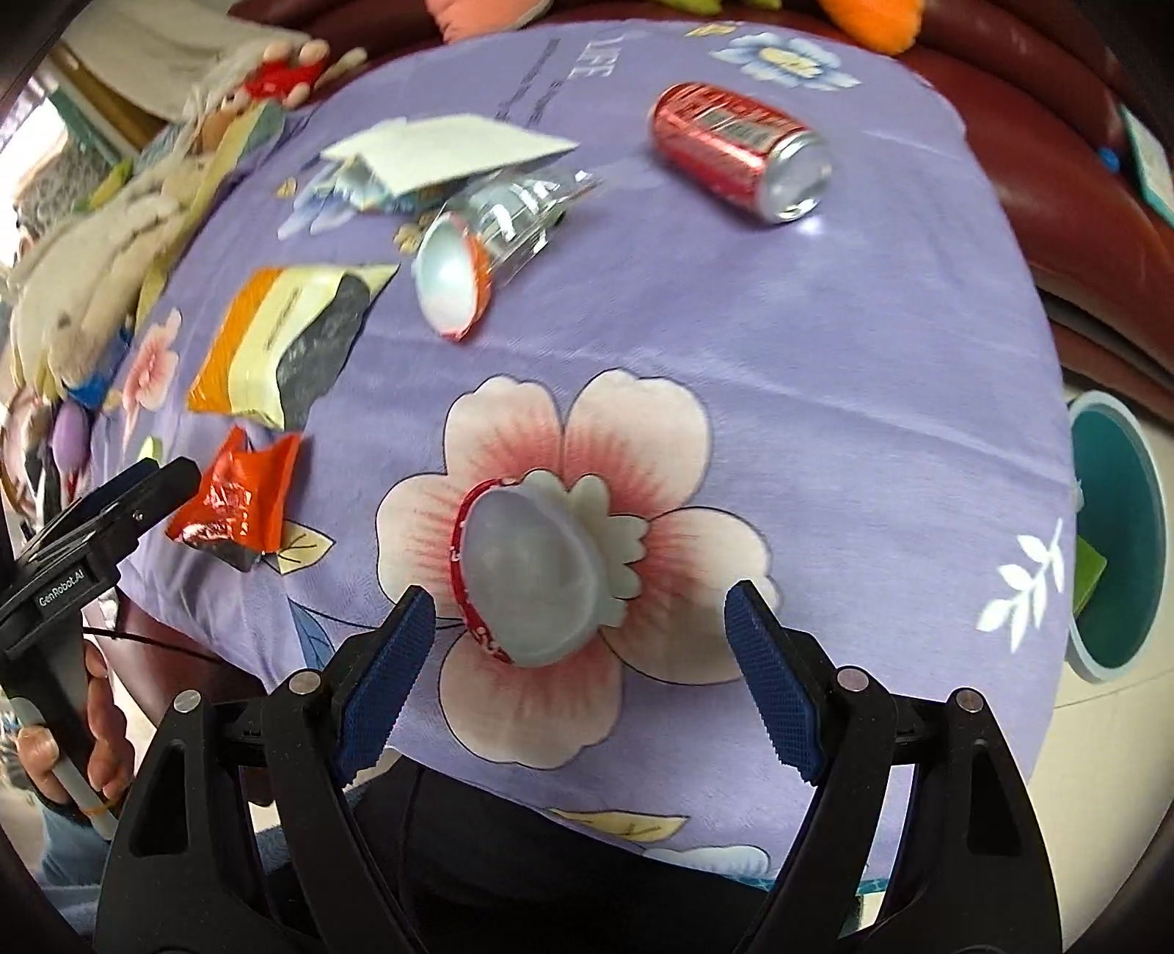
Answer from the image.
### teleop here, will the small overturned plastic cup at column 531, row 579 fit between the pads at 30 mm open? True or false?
False

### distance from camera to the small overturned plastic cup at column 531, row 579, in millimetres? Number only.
157

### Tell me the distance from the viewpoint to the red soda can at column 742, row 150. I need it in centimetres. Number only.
15.9

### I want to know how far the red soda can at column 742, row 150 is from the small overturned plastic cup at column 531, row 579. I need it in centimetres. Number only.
20.8

